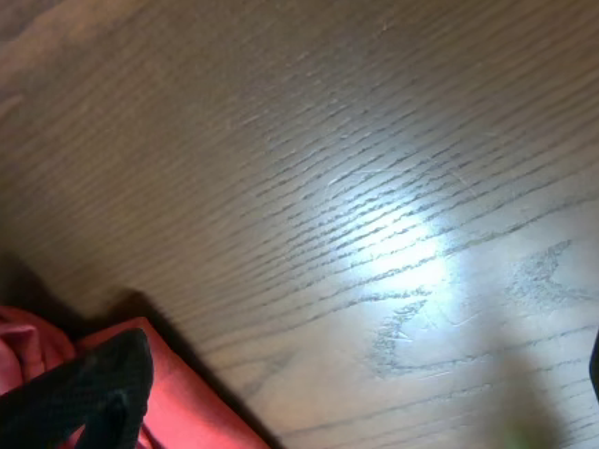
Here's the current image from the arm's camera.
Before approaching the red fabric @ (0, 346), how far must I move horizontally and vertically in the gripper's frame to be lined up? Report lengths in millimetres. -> Left: 191 millimetres, then down: 93 millimetres.
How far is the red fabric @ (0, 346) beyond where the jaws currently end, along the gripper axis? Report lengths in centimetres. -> 10.3 centimetres.
